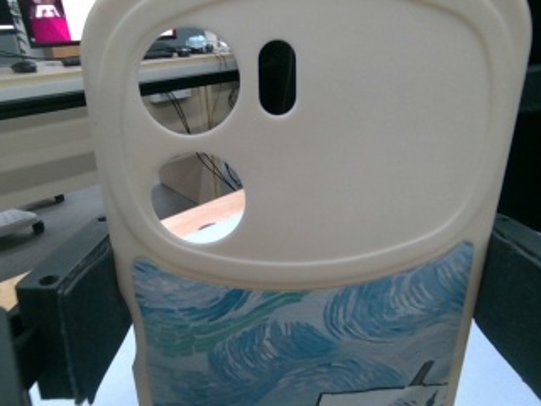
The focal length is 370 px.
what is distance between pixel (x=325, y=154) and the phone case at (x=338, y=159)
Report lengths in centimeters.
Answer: I get 0.3 cm.
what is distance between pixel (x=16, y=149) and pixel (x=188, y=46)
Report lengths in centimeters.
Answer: I get 85.8 cm.
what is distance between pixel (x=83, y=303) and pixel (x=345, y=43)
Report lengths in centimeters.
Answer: I get 6.5 cm.
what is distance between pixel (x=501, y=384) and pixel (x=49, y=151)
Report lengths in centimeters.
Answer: I get 140.4 cm.
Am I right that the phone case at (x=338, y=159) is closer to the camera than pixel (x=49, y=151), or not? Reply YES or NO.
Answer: YES
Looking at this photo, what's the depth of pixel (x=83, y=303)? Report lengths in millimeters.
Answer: Around 67 mm.
